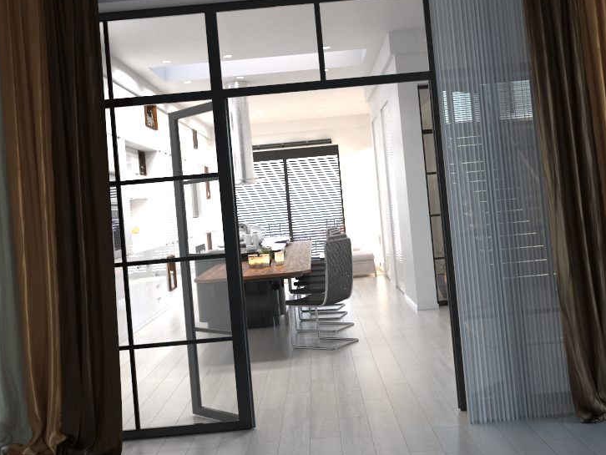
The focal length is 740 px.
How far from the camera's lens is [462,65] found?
4397mm

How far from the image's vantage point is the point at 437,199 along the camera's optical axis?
9024 millimetres

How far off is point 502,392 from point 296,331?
154 inches

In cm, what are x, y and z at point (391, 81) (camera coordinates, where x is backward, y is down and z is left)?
(-464, -93, -56)

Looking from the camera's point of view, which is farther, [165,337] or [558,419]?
[165,337]

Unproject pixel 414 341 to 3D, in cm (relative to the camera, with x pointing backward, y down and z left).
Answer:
(-705, 107, -105)

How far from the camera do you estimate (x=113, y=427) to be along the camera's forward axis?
4.28 m

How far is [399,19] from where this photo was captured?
4635 millimetres

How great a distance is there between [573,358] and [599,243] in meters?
0.69

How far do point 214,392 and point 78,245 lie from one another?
126 cm

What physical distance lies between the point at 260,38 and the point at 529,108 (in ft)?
5.67

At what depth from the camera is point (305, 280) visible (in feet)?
30.1

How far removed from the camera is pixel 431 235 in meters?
9.03

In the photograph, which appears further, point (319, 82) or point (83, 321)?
point (319, 82)

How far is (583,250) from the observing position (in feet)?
14.0

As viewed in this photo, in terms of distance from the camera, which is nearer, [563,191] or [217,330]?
[563,191]

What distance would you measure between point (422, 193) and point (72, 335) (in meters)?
5.34

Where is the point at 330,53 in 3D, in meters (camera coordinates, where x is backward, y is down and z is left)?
(-4.65, -1.10, -0.17)

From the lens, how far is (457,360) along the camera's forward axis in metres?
4.69

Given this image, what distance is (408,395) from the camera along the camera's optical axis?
17.0ft

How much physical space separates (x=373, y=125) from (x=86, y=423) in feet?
30.4
